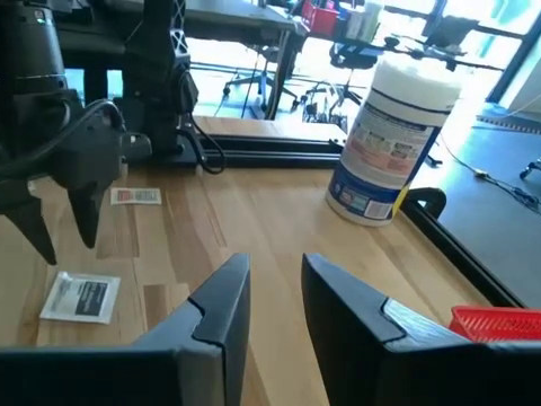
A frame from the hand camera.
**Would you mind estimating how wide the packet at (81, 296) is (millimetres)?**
60

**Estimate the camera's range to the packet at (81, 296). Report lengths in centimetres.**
33.8

